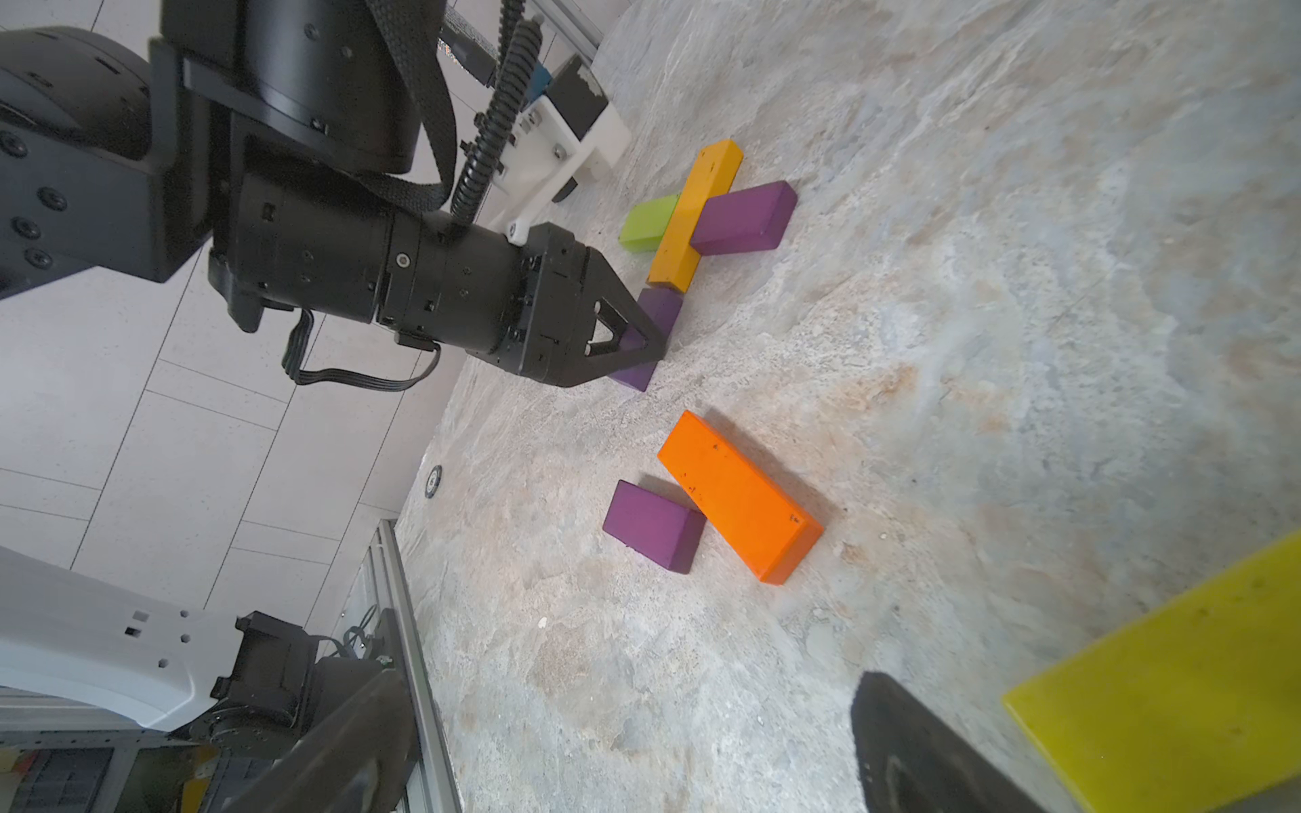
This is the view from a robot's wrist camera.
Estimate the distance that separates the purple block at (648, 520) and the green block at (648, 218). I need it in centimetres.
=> A string stretched from the purple block at (648, 520) to the green block at (648, 218) would measure 21.7 cm.
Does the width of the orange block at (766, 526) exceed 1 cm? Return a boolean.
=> True
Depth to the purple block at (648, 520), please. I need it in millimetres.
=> The distance between the lens and the purple block at (648, 520) is 236 mm.
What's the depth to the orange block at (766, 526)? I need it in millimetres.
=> Looking through the camera, the orange block at (766, 526) is about 183 mm away.
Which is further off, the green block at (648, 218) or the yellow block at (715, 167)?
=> As for the green block at (648, 218) and the yellow block at (715, 167), the farther away is the green block.
